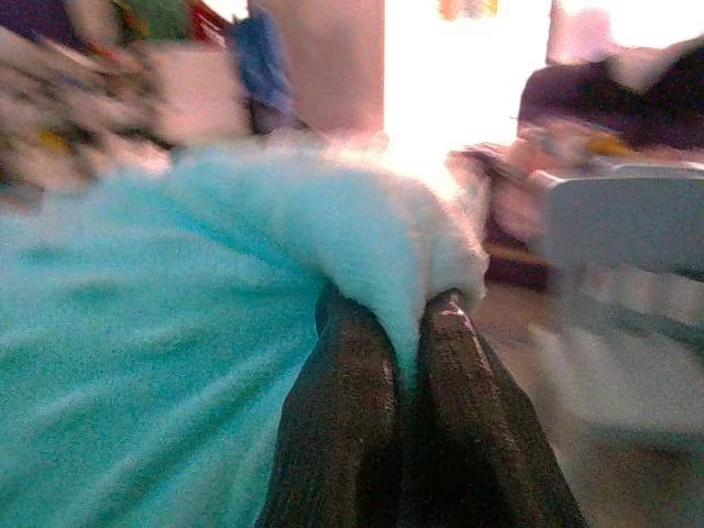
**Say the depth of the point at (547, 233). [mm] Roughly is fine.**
903 millimetres

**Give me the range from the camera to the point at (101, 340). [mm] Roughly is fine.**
99 millimetres

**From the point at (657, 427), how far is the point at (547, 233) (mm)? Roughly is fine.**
391 millimetres

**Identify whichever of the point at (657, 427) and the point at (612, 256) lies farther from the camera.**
The point at (612, 256)

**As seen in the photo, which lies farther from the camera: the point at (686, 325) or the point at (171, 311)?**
The point at (686, 325)

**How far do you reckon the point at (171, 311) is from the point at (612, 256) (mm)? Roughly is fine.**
987 millimetres

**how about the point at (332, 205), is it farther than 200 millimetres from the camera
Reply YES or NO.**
NO

